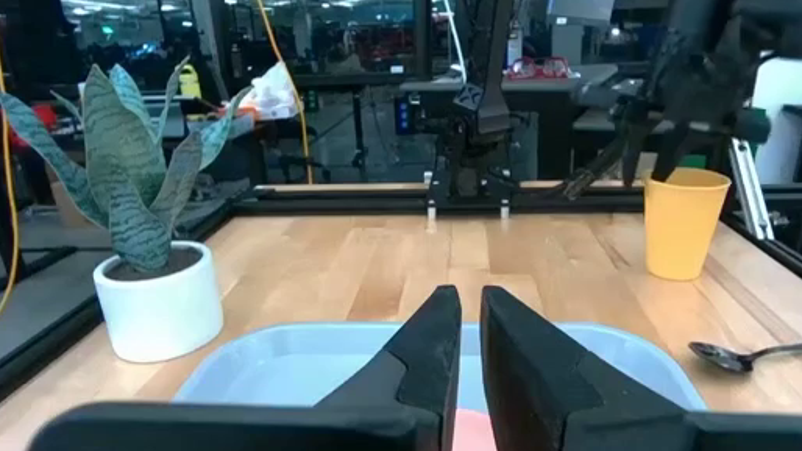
Question: Which direction, right or left in the image, do you nudge the dark spoon at pixel column 735, row 362 to move it nearer the potted plant at pixel column 156, row 280?
Answer: left

Question: With the origin at the dark spoon at pixel column 735, row 362 and x increasing to the left in the image, is the potted plant at pixel column 156, row 280's x coordinate positive or negative?
Answer: positive

Question: Looking from the bottom of the picture upward, is the dark spoon at pixel column 735, row 362 seen earlier than the potted plant at pixel column 156, row 280?
Answer: yes

